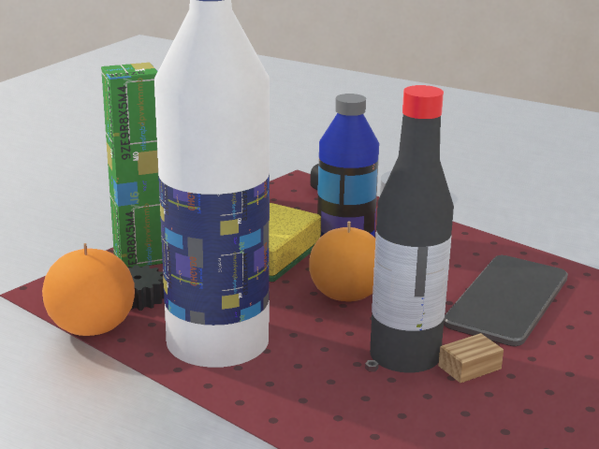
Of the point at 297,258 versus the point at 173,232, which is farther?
the point at 297,258

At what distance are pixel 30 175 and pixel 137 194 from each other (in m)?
0.299

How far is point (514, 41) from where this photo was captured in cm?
329.0

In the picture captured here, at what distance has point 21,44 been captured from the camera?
325.7cm

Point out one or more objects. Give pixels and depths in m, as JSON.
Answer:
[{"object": "phone", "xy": [506, 300], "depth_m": 0.931}, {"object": "block", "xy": [471, 357], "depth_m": 0.817}]

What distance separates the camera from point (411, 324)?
2.674ft

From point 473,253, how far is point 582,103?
2.506 metres

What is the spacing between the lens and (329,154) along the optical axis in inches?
39.39

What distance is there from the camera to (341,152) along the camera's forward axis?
99.3cm

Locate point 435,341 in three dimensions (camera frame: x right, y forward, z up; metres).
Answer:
(0.111, 0.832, -0.096)

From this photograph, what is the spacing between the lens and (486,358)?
0.825 metres

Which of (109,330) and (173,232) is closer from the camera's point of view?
(173,232)

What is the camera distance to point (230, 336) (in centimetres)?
82.8

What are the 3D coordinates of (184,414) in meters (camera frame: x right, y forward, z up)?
(-0.088, 0.779, -0.146)

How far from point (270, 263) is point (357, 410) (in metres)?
0.220

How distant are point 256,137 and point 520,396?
292 millimetres

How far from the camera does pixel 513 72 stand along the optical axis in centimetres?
333.4

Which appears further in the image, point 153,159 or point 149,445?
point 153,159
